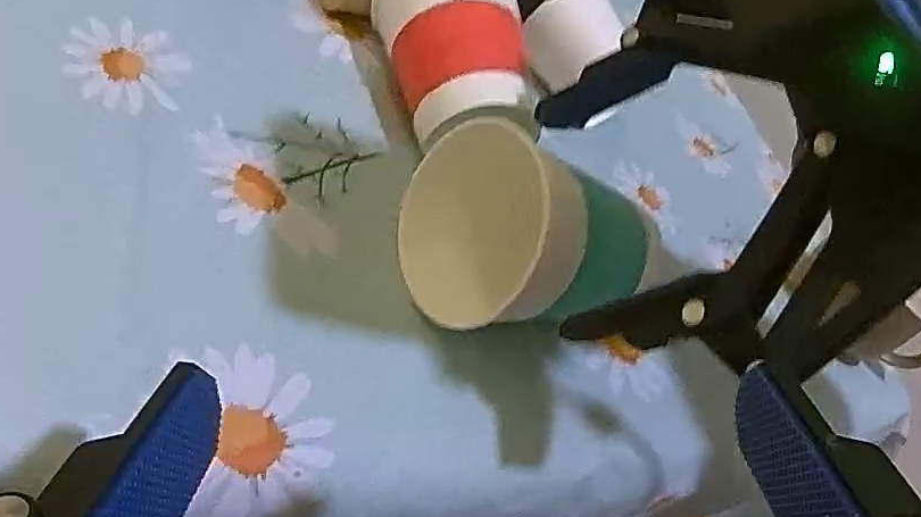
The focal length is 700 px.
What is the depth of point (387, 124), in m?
0.322
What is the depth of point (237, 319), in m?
0.209
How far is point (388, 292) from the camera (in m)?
0.255
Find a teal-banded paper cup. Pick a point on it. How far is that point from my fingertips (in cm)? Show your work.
Where the fingertips would meet: pixel (481, 363), depth ≈ 13.1 cm
Teal-banded paper cup: pixel (507, 233), depth ≈ 23.4 cm
Ahead = object depth - fingertip depth = 23.4 - 13.1 = 10.3 cm
Right of the fingertips ≈ 0.8 cm
Down from the fingertips ≈ -1.7 cm
Total distance = √(ahead² + right² + down²) = √(10.3² + 0.8² + (-1.7)²) = 10.5 cm
